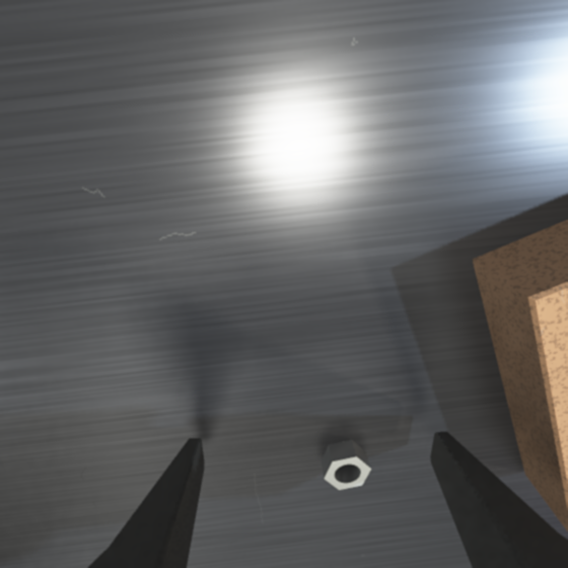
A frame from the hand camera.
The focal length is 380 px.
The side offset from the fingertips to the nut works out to 1.0 centimetres right.
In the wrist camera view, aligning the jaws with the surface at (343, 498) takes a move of 1.1 centimetres right and 3.0 centimetres down.
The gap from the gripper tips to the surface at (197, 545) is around 6.6 centimetres.
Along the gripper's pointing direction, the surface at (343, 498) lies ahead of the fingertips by 0.7 centimetres.
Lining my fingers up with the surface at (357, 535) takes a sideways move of 1.7 centimetres right.
